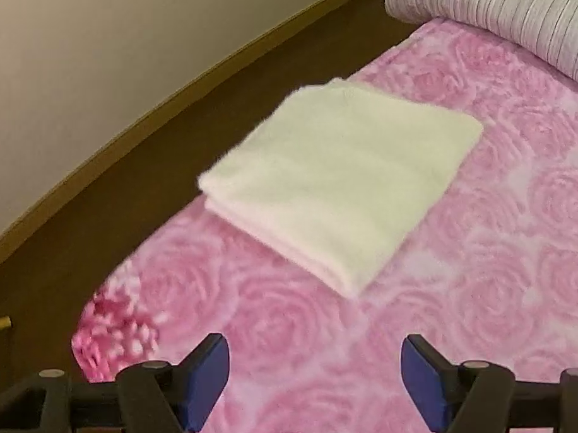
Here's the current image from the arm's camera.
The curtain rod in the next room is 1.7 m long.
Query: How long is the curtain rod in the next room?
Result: The curtain rod is 1.7 m long.
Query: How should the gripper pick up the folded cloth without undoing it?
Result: Grip all of its layers together along a folded edge and lift slowly.
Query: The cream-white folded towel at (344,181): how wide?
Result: 0.229 m
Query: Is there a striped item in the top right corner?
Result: Yes, there is.
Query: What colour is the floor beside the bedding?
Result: The floor is dark brown.
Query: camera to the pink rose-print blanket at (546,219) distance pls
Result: 0.558 m
